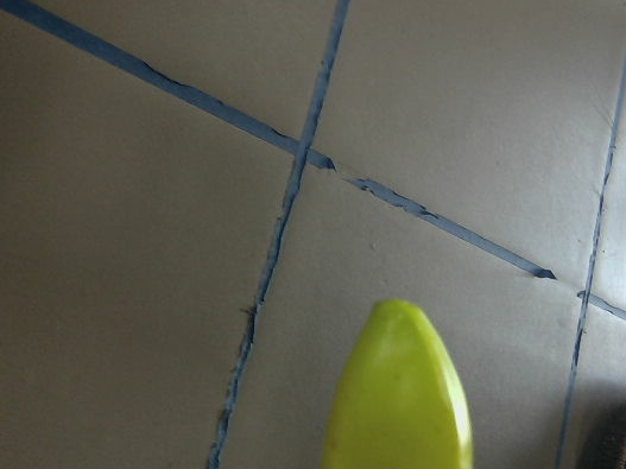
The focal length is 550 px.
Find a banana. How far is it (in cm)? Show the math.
Location: (398, 428)
Endpoints: (334, 398), (465, 398)
Apparent size = 465 - 334 = 131 px
True size ≈ 3.8 cm
Distance = focal length · true size / apparent size = 550 · 3.8 / 131 = 16.0 cm
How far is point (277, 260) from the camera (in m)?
0.361
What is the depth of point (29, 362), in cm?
27.1
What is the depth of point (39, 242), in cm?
27.4
